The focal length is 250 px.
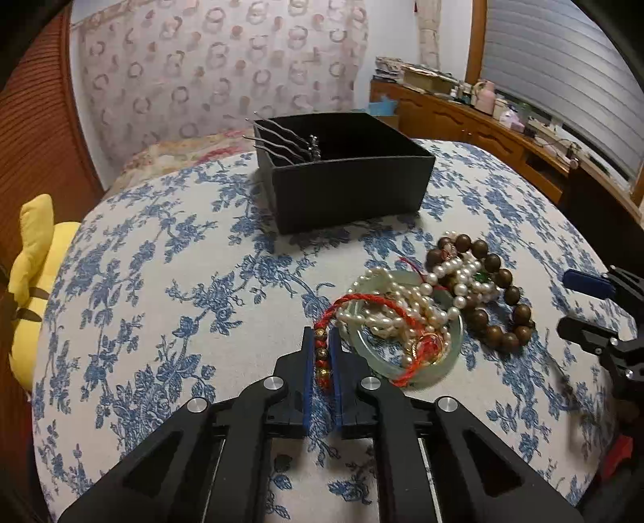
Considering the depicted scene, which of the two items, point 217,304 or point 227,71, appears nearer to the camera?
point 217,304

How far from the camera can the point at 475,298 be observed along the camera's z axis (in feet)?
0.43

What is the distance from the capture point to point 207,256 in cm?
16.8

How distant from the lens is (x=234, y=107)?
60.23 inches

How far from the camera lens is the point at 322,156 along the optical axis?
25.8 cm

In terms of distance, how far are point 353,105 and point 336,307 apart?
89.67 inches

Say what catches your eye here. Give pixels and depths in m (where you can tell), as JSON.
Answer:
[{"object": "blue-flowered cloth", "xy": [161, 282], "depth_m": 0.152}, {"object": "yellow plush toy", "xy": [36, 257]}, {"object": "pearl necklace", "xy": [406, 309]}, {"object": "pale jade bangle", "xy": [442, 362]}, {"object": "red braided bracelet", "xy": [362, 299]}, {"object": "black open box", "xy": [349, 189], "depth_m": 0.166}]

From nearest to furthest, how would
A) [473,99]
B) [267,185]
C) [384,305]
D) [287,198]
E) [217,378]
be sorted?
[217,378] < [384,305] < [287,198] < [267,185] < [473,99]

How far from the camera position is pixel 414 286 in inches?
5.65

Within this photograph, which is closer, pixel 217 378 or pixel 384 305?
pixel 217 378

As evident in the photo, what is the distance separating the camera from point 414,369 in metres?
0.11

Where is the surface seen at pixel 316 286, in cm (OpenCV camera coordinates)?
(-0.3, 0.8, 15.4)

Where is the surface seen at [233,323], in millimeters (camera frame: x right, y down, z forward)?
(-51, 29, 135)

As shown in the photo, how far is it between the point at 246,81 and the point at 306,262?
6.551ft

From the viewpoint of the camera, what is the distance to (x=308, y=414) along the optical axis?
0.07 metres

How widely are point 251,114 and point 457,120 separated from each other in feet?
4.98

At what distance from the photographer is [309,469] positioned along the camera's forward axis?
0.286ft

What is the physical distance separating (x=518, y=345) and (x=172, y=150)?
4.611 ft
